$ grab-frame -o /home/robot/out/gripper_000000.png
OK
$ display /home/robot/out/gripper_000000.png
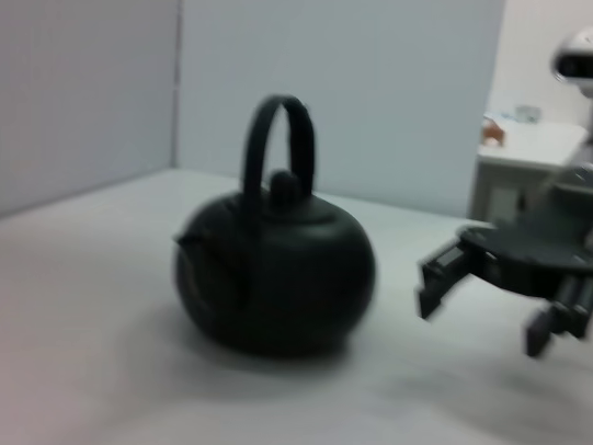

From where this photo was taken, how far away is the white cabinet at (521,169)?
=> Close to 175.8 centimetres.
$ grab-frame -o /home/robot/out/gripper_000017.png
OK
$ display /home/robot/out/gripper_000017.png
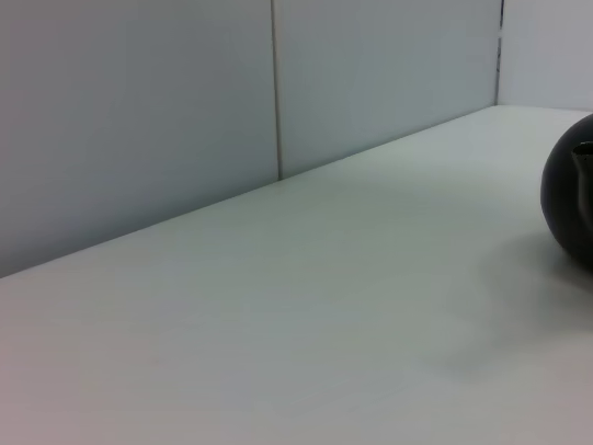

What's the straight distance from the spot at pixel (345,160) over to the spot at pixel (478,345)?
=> Looks like 36.1 centimetres.
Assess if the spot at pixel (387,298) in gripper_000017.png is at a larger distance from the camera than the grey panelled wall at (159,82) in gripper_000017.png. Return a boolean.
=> false
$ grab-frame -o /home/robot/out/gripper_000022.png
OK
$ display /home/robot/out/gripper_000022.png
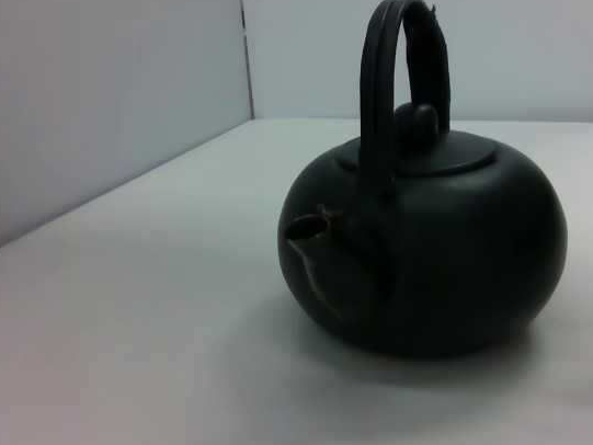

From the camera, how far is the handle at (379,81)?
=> It's about 26.2 centimetres away.
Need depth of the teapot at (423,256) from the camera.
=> 26.7 centimetres from the camera.
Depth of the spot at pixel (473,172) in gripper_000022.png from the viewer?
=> Approximately 28.3 centimetres.
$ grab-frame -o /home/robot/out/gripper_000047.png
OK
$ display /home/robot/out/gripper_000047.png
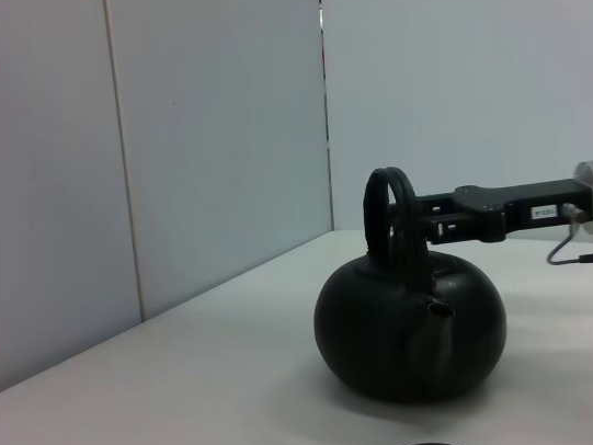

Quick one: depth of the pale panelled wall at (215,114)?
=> The pale panelled wall at (215,114) sits about 75.3 centimetres away.
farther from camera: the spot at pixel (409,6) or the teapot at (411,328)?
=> Looks like the spot at pixel (409,6).
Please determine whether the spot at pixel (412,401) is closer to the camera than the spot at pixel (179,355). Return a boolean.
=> true
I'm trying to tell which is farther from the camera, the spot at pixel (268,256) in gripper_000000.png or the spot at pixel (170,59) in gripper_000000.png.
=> The more distant is the spot at pixel (170,59) in gripper_000000.png.
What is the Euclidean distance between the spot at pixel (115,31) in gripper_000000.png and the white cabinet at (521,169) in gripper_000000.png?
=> Roughly 128.1 centimetres.
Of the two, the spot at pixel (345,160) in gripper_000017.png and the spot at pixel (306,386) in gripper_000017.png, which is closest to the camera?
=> The spot at pixel (306,386) in gripper_000017.png is nearer the lens.
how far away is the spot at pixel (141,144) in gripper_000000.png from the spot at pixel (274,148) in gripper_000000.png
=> roughly 17.2 centimetres
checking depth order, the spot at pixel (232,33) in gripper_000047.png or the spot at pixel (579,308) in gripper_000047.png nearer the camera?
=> The spot at pixel (579,308) in gripper_000047.png is nearer.
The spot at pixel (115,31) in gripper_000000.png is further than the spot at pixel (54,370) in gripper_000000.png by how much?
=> 37.1 centimetres, approximately.
